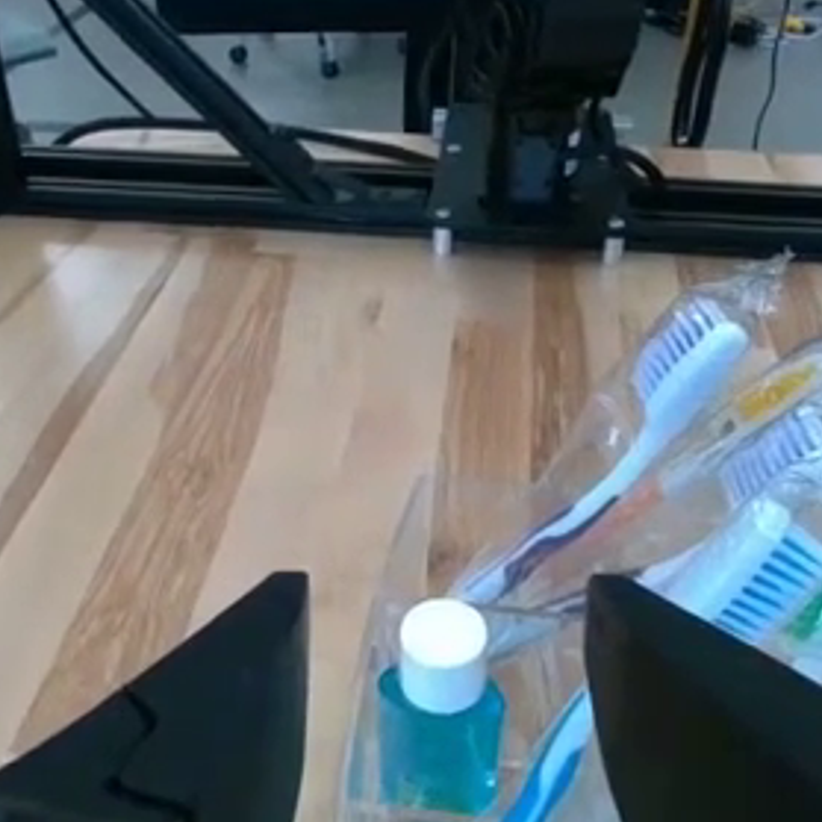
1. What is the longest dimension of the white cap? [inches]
My estimate is 1 inch.
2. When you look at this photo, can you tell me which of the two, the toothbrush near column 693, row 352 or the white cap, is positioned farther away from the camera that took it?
Looks like the white cap.
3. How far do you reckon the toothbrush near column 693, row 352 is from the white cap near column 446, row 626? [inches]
My estimate is 4 inches.
